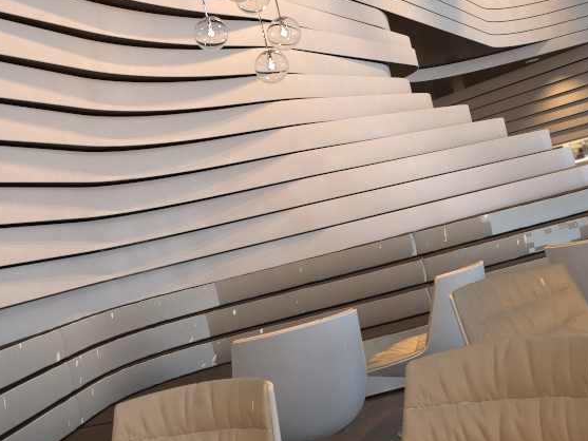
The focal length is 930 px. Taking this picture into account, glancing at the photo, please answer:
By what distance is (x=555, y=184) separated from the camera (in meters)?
7.30

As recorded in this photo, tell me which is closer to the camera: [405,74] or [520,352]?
[520,352]

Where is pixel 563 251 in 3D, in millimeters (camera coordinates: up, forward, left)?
(-149, 4439, -1274)

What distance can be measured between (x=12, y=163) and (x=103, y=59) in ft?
3.23

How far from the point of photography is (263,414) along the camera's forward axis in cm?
234

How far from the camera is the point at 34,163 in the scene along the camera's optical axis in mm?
4438

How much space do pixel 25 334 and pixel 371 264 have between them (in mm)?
2618

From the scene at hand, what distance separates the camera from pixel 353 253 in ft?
20.8

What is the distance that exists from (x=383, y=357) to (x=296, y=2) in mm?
3061

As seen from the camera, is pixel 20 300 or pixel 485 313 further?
pixel 20 300

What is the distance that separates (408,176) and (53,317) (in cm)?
295

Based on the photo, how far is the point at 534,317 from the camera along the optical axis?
3.63m

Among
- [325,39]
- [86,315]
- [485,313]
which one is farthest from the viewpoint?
[325,39]

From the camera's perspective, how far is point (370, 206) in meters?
6.52

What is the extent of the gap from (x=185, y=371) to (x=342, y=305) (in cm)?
115

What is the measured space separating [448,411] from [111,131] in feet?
11.3

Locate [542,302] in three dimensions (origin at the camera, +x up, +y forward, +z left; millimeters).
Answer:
(-321, 3655, -969)

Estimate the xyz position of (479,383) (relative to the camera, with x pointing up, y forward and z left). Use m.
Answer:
(-0.38, 2.18, -0.43)

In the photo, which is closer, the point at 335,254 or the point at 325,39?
the point at 335,254

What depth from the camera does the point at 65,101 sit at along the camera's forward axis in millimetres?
4642

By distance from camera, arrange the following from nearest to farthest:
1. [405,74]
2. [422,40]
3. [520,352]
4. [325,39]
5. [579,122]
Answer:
[520,352], [325,39], [405,74], [422,40], [579,122]

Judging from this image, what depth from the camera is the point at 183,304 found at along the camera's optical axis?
595cm

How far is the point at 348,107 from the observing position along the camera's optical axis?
22.5 ft
